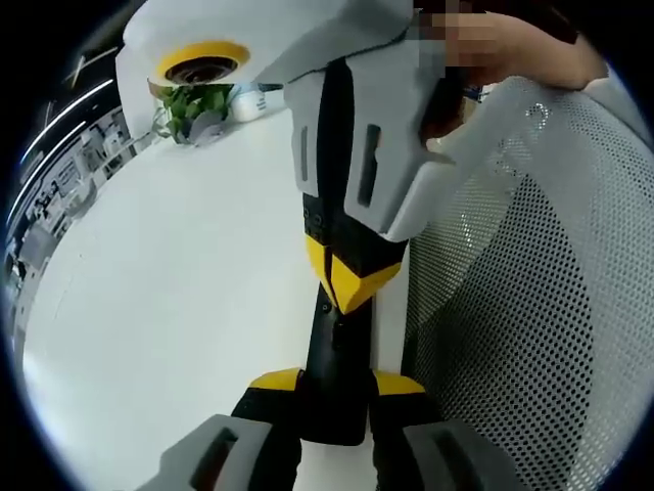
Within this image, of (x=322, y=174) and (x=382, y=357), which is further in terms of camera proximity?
(x=382, y=357)

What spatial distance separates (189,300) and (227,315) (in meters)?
0.05

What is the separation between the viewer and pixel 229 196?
247 mm

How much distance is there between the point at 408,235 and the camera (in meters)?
0.07

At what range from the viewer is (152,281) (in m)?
0.17

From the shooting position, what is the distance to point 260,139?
37.8cm

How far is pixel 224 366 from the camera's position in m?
0.12

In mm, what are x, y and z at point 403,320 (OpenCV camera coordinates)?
(47, 42, 145)

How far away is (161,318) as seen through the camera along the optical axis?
0.464 feet

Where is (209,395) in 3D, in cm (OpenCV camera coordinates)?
(-8.8, 9.2, 10.8)

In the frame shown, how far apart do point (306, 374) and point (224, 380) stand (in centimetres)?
6.1

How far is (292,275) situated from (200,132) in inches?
19.57

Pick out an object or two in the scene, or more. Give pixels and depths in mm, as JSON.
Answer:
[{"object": "white table", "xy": [174, 286], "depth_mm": 162}, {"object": "green plant", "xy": [190, 106], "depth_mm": 361}, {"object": "slim black remote control", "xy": [331, 343], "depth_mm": 125}]

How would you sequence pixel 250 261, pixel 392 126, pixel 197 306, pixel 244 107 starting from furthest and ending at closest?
pixel 244 107, pixel 250 261, pixel 197 306, pixel 392 126

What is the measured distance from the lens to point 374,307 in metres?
0.15

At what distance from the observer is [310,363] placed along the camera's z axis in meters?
0.12

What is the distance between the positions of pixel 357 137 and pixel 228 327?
0.491ft

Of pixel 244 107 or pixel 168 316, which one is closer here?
pixel 168 316
